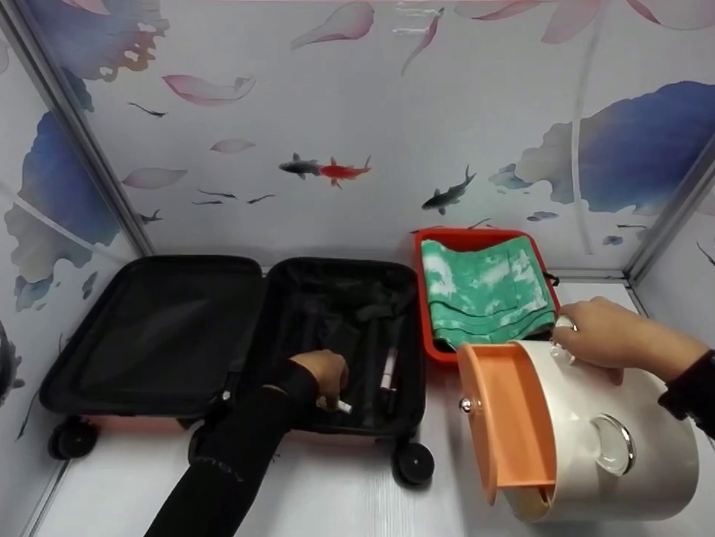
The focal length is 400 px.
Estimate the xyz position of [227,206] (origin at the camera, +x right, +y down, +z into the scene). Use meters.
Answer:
(-0.300, -0.142, 0.906)

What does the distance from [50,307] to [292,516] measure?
570 millimetres

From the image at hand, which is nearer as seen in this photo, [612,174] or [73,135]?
[73,135]

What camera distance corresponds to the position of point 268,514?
2.018 ft

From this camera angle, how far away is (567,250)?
0.96m

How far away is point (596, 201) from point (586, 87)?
10.74 inches

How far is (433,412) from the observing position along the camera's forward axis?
0.73m

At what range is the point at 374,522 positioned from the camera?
2.010 ft

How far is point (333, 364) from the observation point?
0.64m

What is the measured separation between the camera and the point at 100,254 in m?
0.84

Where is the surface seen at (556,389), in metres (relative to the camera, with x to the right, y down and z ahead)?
(0.246, 0.149, 0.491)

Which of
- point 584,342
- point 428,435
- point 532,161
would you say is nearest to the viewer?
point 584,342

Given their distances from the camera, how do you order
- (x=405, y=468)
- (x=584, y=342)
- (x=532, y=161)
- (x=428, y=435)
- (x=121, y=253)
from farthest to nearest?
(x=121, y=253), (x=532, y=161), (x=428, y=435), (x=405, y=468), (x=584, y=342)

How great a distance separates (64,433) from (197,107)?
615 mm

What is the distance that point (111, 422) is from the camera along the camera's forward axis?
73.1 centimetres

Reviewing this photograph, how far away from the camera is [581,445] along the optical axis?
1.501 ft

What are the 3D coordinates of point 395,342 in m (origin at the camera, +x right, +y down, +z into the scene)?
(0.078, 0.152, 0.820)

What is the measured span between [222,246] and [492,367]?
0.70 meters

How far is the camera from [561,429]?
0.46 meters

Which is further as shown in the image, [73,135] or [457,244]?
[457,244]

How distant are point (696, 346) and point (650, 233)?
61.3 centimetres

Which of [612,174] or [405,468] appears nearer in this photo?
[405,468]

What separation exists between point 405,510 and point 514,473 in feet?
0.72
